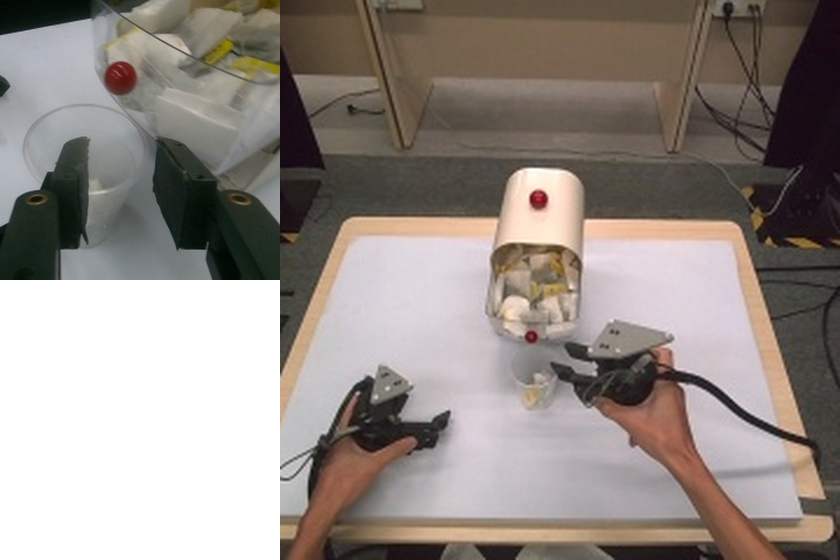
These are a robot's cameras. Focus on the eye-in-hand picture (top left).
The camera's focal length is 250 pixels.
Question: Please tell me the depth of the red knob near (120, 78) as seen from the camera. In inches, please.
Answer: Its depth is about 5 inches.

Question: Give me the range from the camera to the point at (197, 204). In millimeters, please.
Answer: It's roughly 79 millimeters from the lens.

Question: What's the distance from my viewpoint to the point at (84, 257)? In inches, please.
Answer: I'd say 7 inches.

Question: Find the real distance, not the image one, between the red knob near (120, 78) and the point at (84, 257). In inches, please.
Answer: My estimate is 5 inches.

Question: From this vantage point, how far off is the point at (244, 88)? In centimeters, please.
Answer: It's about 10 centimeters away.

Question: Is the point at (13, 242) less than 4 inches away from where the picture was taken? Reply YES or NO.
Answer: YES

